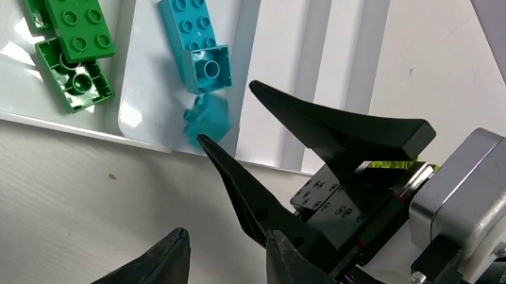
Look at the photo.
1. If something struck the green brick at [38, 20] on its right as seen in the photo, would the green brick at [38, 20] move toward the middle or the edge of the frame?
The edge
2. To line up the gripper with the green brick at [38, 20], which way, left or right, should the green brick at [38, 20] be moved in the camera's view?
Right
